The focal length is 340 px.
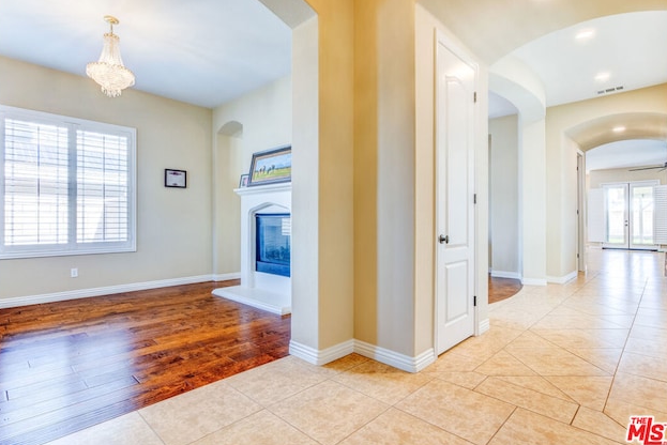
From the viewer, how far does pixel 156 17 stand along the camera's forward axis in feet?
10.5

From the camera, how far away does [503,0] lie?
95.6 inches

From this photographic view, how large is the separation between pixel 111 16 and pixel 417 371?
4019 millimetres

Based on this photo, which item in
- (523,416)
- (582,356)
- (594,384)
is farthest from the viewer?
(582,356)

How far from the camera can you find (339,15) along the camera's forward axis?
8.33 feet

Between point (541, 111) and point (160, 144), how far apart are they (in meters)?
5.71

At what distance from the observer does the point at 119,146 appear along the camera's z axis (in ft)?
15.8

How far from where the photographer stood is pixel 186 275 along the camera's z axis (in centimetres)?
550

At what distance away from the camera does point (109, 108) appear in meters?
4.72

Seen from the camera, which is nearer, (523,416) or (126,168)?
(523,416)

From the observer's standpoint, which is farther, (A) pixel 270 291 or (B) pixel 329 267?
(A) pixel 270 291

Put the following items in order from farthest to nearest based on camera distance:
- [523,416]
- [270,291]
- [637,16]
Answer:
1. [270,291]
2. [637,16]
3. [523,416]

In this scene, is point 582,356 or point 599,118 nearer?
point 582,356

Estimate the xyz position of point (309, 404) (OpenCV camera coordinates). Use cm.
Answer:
(-13, 101, 187)

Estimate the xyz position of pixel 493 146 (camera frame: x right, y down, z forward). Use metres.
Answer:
(2.92, -1.40, 6.17)

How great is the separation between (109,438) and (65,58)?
432cm

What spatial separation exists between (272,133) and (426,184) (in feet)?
9.93

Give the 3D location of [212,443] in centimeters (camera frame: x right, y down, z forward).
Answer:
(-56, 102, 155)

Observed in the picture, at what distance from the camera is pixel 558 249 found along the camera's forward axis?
5.35 metres

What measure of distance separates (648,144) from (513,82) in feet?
22.5

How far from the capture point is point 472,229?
290 centimetres

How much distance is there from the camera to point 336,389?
204 centimetres

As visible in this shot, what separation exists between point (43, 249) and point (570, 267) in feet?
25.6
